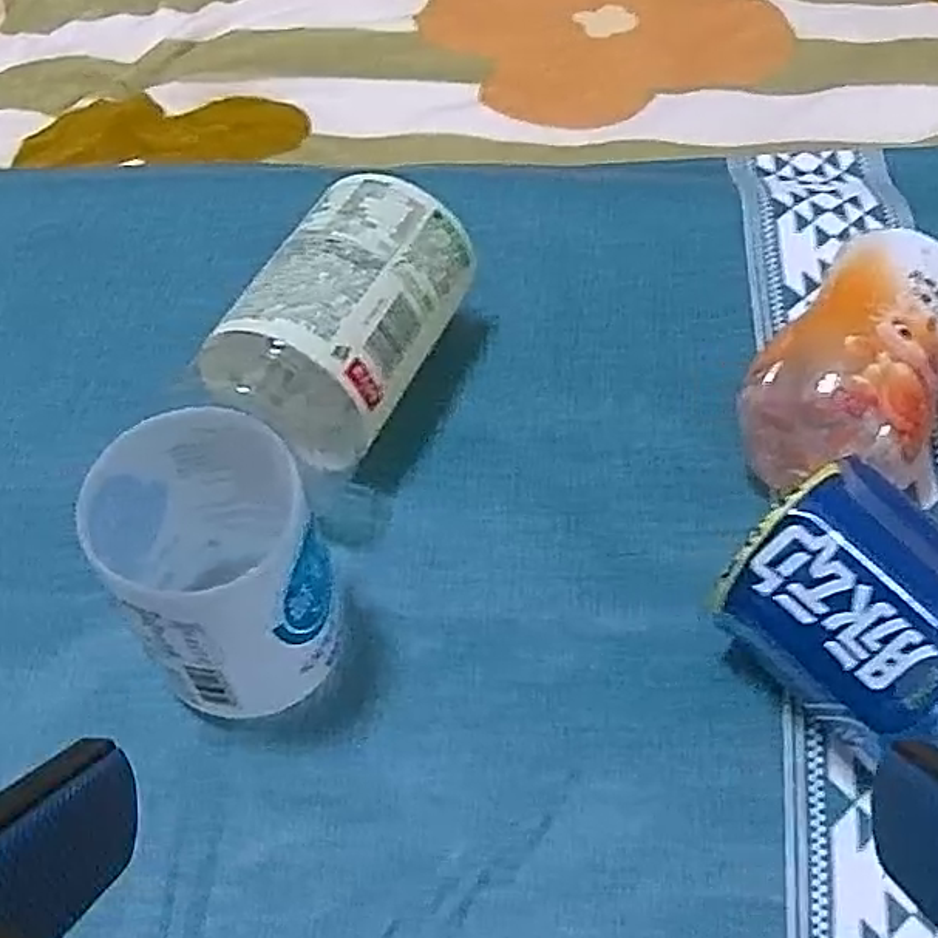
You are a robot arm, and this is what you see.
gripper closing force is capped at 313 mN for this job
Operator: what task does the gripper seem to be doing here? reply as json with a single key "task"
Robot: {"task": "picking up or sorting empty containers and packaging from a cloth-covered surface"}
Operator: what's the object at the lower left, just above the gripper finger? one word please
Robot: cup
Operator: What would the white cup at [217, 580] measure tip to tip, in millimeters?
Robot: 90
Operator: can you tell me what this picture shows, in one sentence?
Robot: a gripper's two dark fingers are over a blue-teal cloth with a whitish plastic cup, a clear labelled container lying on its side, a shiny orange and clear package and a blue can with white lettering, with a flowery striped fabric behind.
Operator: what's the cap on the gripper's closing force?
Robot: the closing force is capped at 313 mN.
